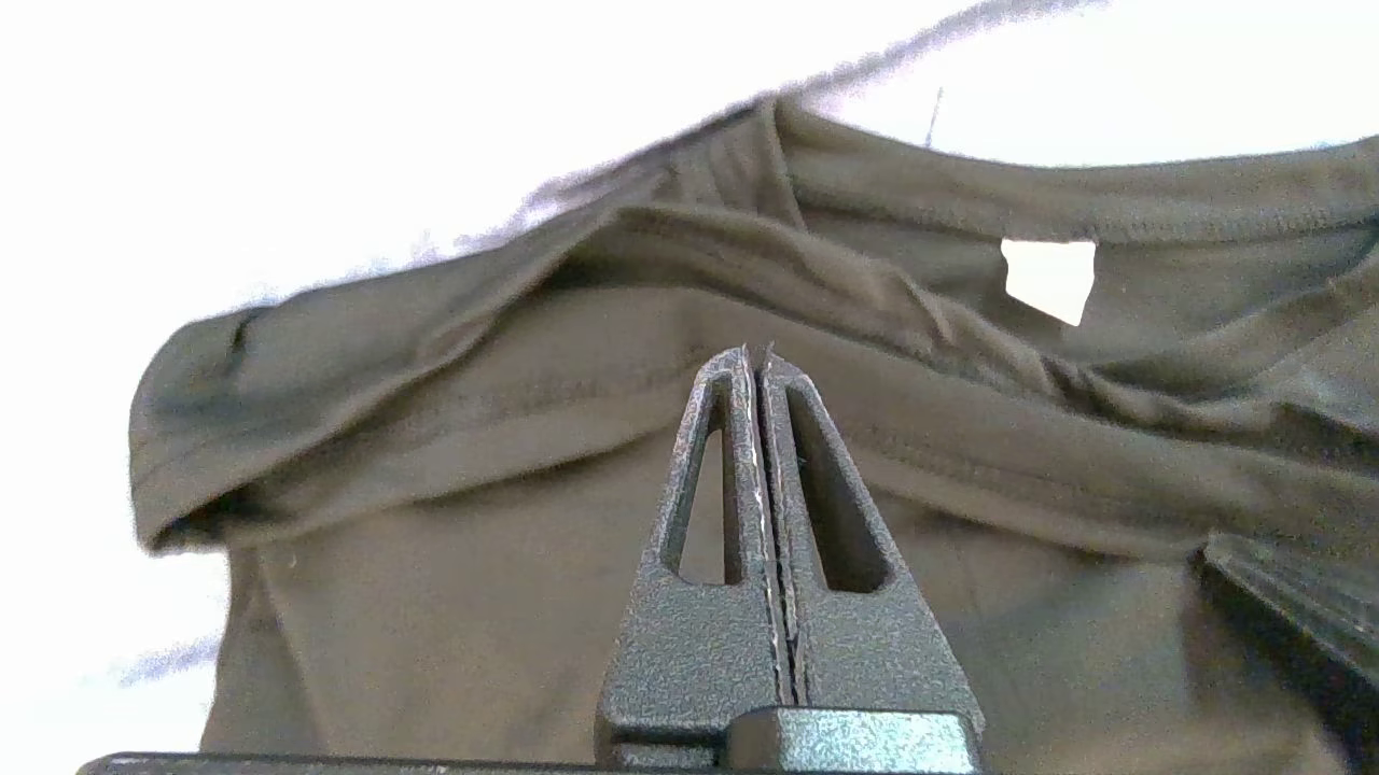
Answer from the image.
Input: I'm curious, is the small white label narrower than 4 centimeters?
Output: yes
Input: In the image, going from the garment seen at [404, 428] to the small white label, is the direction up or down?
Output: up
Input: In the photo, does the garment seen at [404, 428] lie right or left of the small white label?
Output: left
